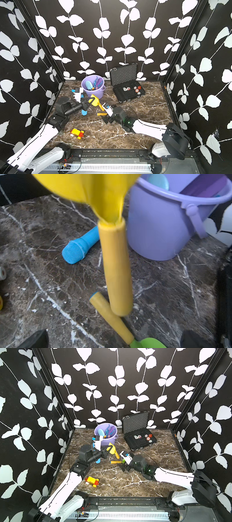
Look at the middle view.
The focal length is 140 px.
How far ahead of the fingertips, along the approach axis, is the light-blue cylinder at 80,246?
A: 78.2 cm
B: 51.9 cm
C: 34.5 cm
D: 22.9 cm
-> D
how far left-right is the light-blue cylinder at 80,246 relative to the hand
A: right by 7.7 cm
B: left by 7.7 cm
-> B
